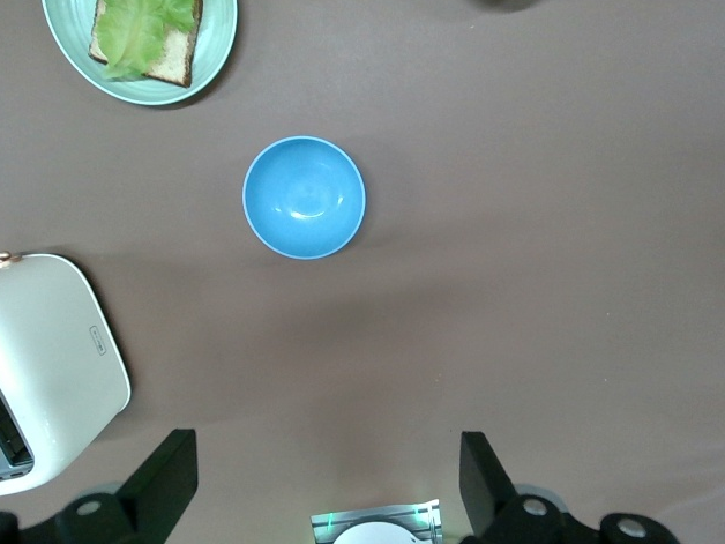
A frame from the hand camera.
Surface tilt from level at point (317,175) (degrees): 14
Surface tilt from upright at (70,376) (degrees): 2
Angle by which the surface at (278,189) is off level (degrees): 27
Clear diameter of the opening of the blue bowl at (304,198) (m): 0.124
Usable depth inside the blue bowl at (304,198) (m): 0.036
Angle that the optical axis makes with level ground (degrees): 73
